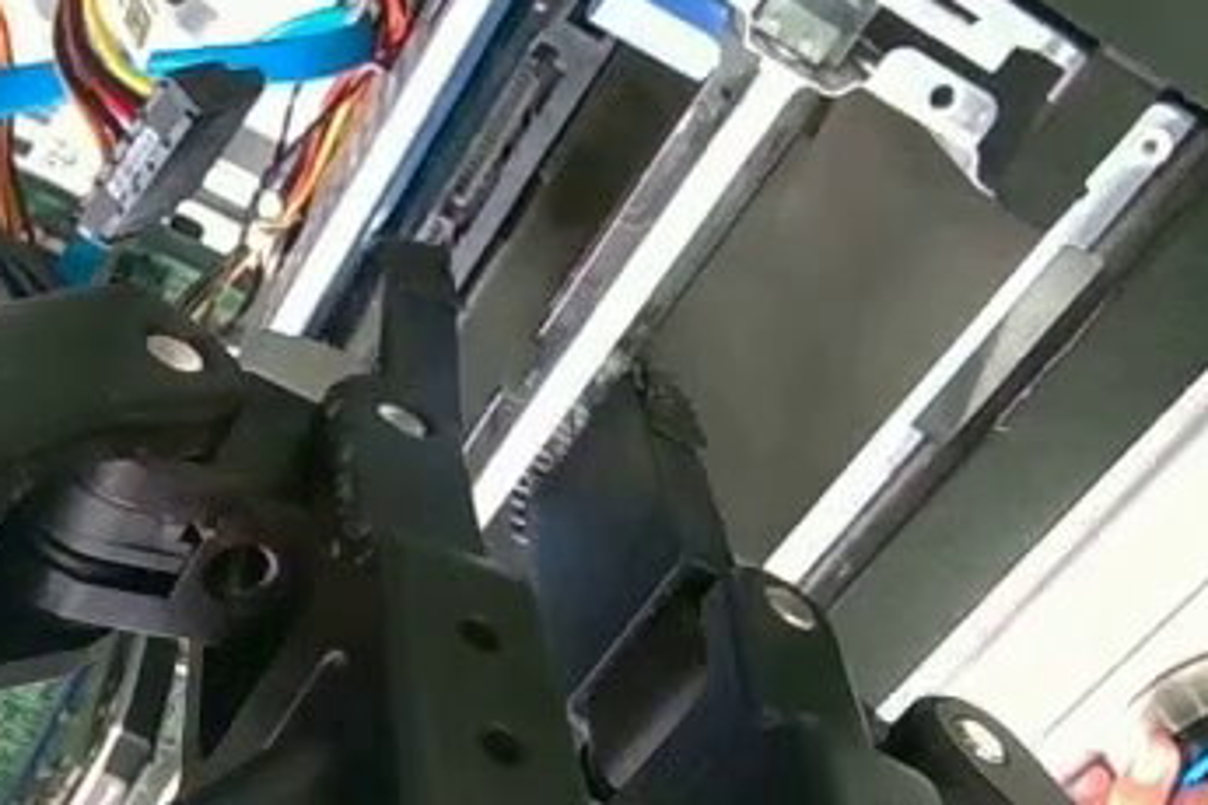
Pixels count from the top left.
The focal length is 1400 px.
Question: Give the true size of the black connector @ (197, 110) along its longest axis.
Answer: Approx. 0.024 metres

